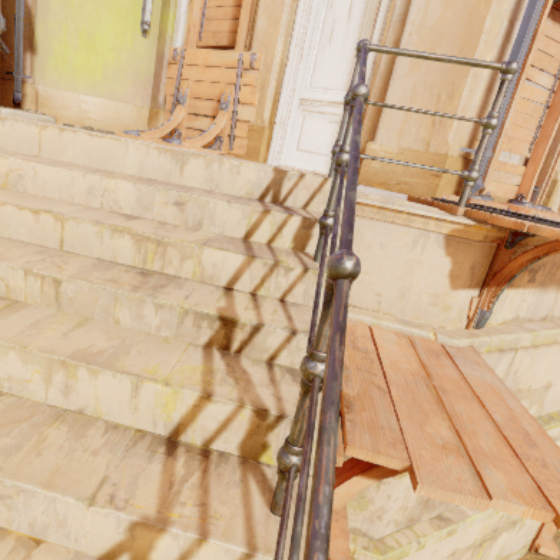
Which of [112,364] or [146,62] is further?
[146,62]

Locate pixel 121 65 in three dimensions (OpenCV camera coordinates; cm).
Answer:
(-297, -393, 831)

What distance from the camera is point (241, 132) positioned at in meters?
7.83

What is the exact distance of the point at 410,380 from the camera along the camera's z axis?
2.94 metres

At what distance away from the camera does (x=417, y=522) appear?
15.6 feet

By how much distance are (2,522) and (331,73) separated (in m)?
7.10

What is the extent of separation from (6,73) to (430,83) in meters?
6.47

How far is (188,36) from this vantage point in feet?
27.2

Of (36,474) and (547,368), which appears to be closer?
(36,474)

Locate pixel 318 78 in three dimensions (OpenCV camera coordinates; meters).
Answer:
(0.52, -3.06, 7.29)

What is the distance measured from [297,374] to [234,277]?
755mm

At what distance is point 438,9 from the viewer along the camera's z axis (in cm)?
601

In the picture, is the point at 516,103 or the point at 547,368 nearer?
the point at 547,368

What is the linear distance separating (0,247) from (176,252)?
3.43 ft

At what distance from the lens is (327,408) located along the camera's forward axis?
3.44 ft

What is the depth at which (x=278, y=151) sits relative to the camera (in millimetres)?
7699

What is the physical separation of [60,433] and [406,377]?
81.1 inches

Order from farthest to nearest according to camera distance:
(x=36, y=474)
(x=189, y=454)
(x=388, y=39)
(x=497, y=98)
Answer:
(x=388, y=39)
(x=497, y=98)
(x=189, y=454)
(x=36, y=474)

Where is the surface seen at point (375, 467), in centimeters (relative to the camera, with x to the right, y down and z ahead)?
(49, 100, 246)

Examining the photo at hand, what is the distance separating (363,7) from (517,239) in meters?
4.65

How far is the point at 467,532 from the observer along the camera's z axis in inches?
222

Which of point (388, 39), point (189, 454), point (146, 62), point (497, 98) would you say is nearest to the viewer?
point (189, 454)

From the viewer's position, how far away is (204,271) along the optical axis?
8.94 feet
